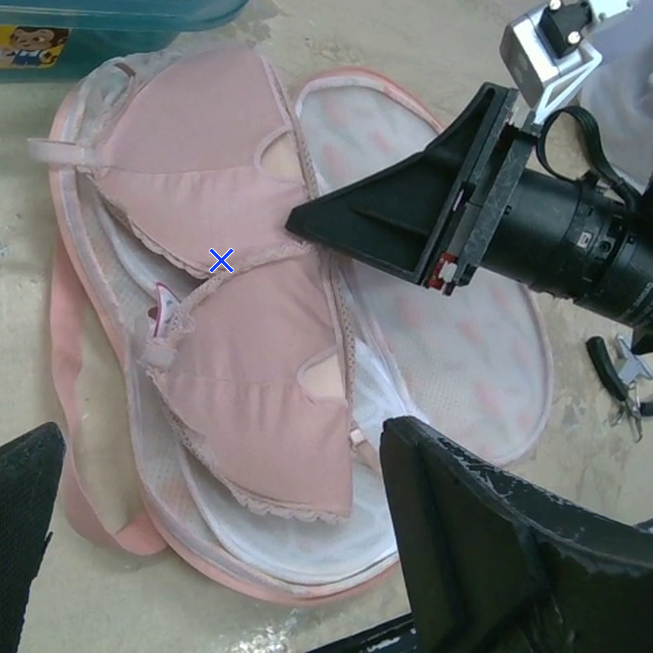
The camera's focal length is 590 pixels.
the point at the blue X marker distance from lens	0.305 metres
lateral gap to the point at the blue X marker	Left by 0.013 metres
